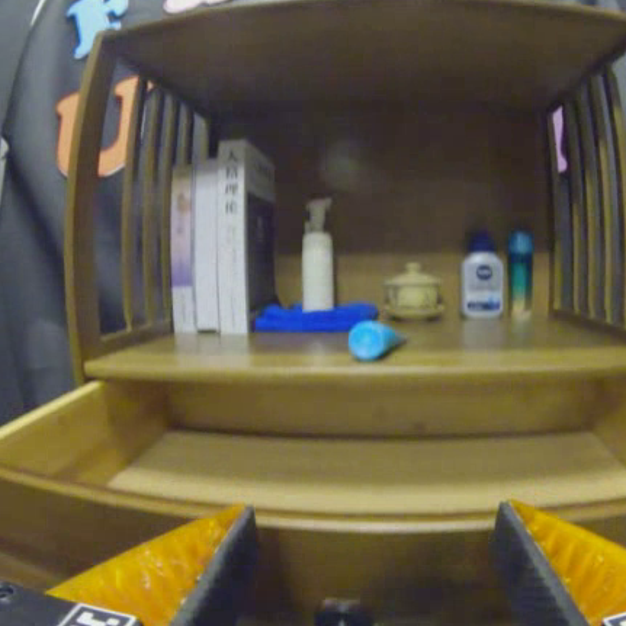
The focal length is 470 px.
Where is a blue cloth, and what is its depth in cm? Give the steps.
Location: (285, 318)
Opposite edges: (256, 320), (376, 316)
Size in pixels = √((376 − 256)² + (320 − 316)²) = 120 px
Physical size ≈ 15.0 cm
Distance from the camera = focal length × physical size ÷ size in pixels = 470 × 15.0 ÷ 120 = 58.8 cm
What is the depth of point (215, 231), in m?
0.531
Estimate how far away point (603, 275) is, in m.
0.501
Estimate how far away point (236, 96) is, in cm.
55.7
